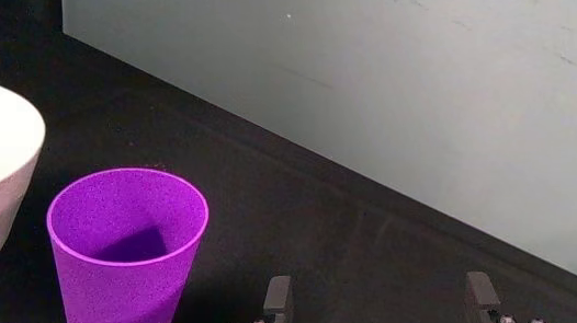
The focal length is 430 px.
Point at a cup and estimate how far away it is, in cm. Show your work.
Pixel: (124, 266)
Edges: (58, 280), (195, 253)
Size in pixels = sqrt((195 - 58)^2 + (280 - 253)^2) = 140 px
True size ≈ 5.6 cm
Depth = focal length * true size / size in pixels = 430 * 5.6 / 140 = 17.2 cm
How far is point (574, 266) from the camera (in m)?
0.707
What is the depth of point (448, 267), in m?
0.357
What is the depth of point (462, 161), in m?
0.704
